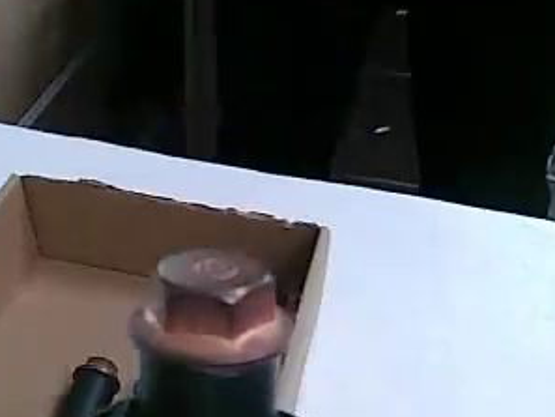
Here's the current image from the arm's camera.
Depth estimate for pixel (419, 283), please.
0.427m.
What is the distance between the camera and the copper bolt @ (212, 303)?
0.116m.
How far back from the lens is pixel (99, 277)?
0.415m.
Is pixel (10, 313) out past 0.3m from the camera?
Yes.
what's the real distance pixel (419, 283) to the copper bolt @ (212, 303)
0.323m.
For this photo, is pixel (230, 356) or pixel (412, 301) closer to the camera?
Pixel (230, 356).
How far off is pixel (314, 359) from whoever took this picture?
0.380m.
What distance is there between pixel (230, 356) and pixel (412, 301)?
0.309m.
